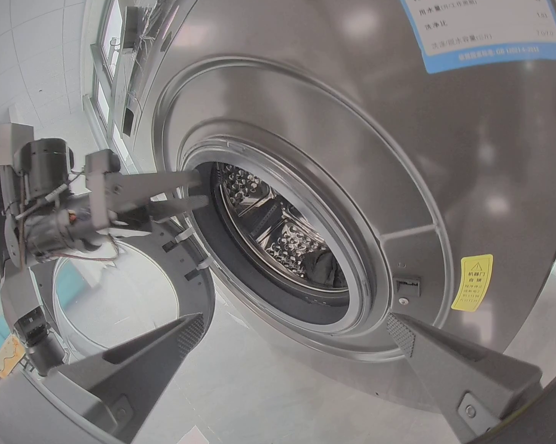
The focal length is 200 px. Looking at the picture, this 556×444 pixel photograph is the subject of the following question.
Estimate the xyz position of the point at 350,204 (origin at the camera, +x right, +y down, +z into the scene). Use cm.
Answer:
(4.8, -1.2, 12.8)

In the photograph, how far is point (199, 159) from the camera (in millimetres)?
213

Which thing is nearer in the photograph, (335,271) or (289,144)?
(289,144)

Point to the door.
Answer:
(120, 297)

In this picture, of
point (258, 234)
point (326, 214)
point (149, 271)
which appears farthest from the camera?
point (258, 234)

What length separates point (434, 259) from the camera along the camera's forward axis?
0.101 meters

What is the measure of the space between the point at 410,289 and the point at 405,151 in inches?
4.27

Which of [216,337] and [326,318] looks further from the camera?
[216,337]

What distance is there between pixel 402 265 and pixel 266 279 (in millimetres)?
320

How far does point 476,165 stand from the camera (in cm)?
6.0

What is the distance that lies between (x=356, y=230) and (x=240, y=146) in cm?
11.2

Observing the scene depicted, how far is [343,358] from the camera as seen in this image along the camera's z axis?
0.289 m

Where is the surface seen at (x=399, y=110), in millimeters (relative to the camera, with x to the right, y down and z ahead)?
(53, -50, 71)

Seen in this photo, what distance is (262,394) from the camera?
482mm

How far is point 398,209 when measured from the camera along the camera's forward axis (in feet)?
0.338

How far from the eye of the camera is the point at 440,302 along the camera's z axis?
11.3 cm

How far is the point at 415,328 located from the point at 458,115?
0.093 meters

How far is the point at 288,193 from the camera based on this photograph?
15.1cm
